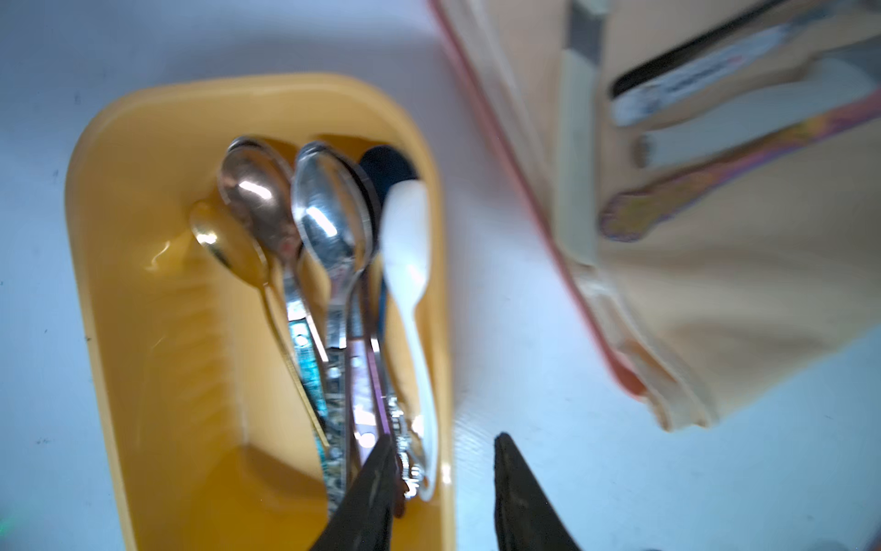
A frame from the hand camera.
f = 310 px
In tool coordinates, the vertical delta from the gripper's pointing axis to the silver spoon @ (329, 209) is 4.9 cm up.
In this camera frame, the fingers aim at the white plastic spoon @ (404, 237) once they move up.
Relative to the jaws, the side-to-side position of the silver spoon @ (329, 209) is 5.2 cm left.
